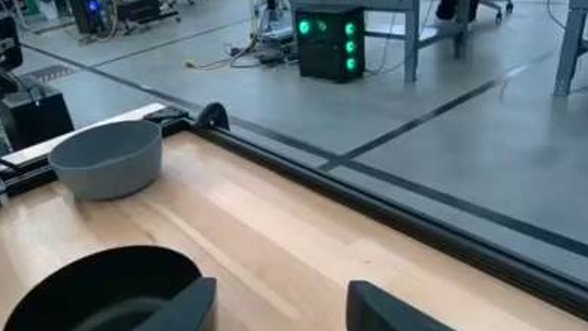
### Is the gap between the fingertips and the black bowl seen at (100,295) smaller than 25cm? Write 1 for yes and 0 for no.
0

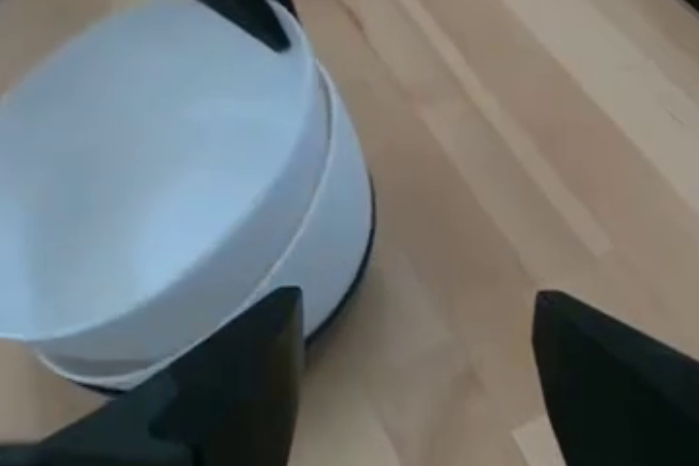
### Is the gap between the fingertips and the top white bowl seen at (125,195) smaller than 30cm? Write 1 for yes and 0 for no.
1

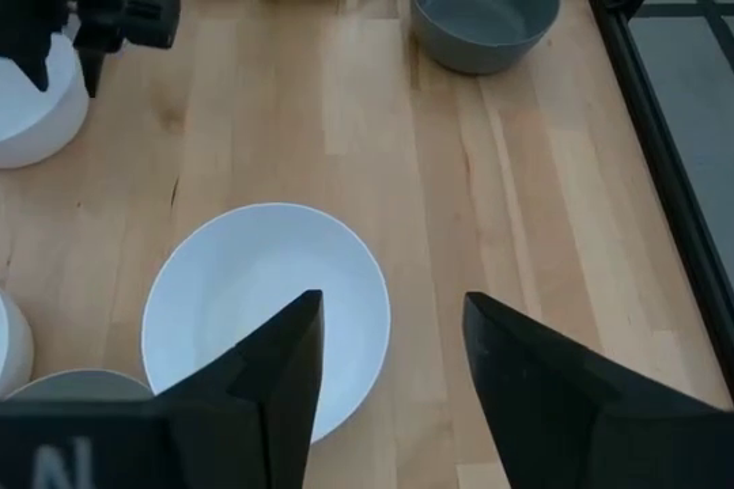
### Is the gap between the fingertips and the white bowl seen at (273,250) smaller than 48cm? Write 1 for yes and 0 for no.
1

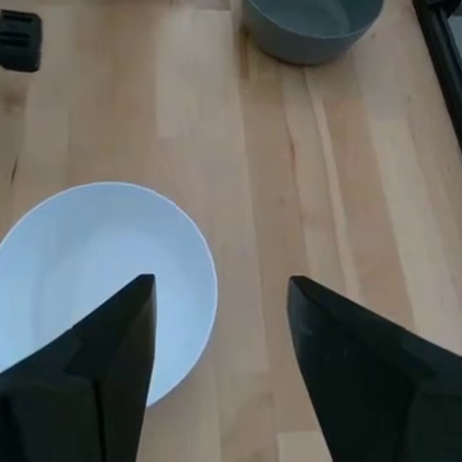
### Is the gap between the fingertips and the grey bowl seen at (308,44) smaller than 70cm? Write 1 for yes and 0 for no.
1

